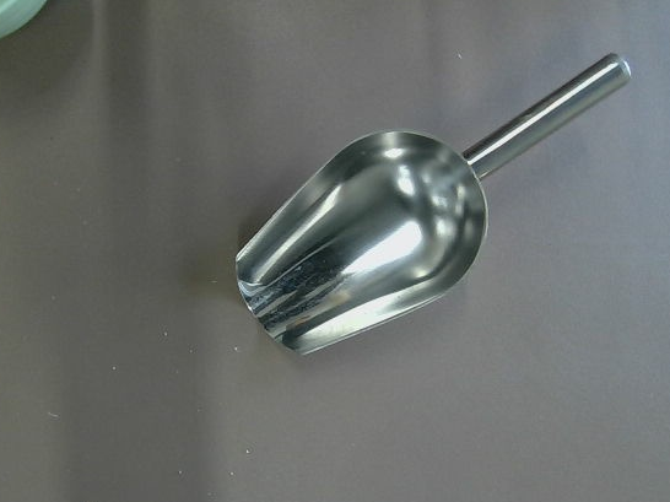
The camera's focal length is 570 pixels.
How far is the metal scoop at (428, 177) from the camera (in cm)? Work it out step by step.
Physical size ≈ 7.7 cm
Endpoints: (388, 131), (483, 238)
Size in the image = √((483 - 388)² + (238 - 131)²) = 143 px
Depth = focal length · physical size / size in the image = 570 · 7.7 / 143 = 30.7 cm
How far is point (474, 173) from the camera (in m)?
0.297
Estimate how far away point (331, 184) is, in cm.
31.4
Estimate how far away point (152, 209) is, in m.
0.345
